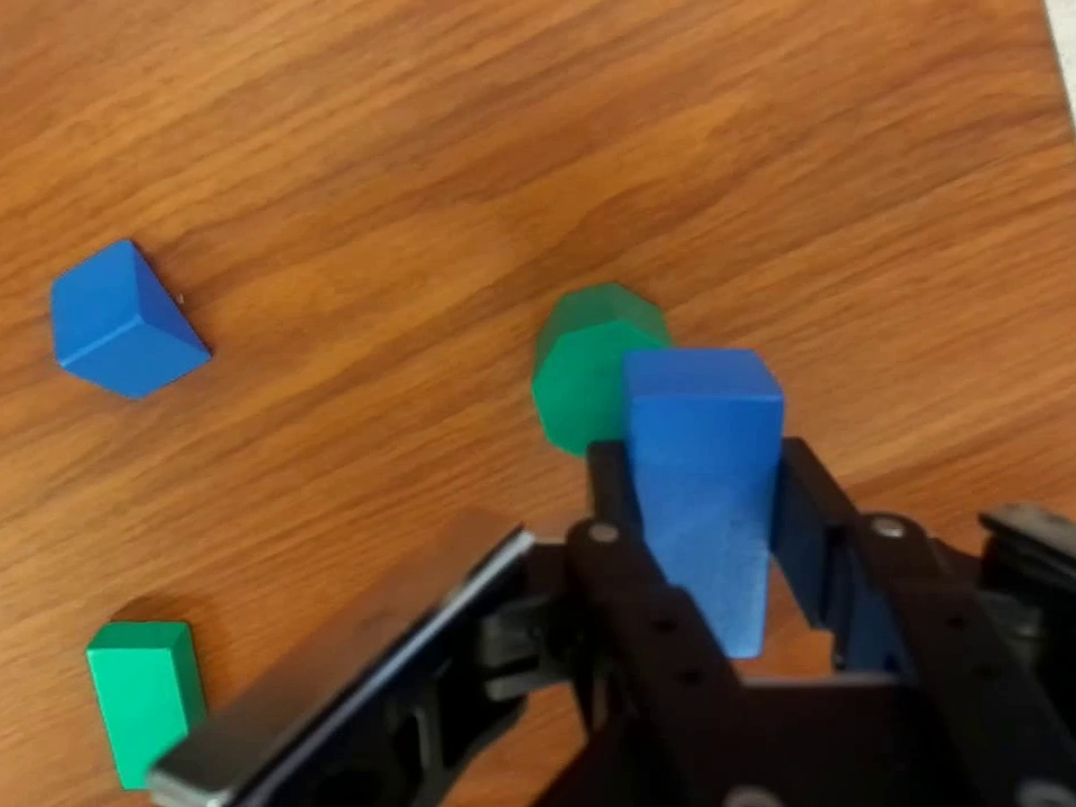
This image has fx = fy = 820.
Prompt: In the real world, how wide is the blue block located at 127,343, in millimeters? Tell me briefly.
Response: Roughly 33 millimeters.

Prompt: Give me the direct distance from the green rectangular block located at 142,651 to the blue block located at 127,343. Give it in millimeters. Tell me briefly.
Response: roughly 108 millimeters

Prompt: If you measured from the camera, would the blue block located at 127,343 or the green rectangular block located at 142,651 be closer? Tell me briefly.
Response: The blue block is the nearer one.

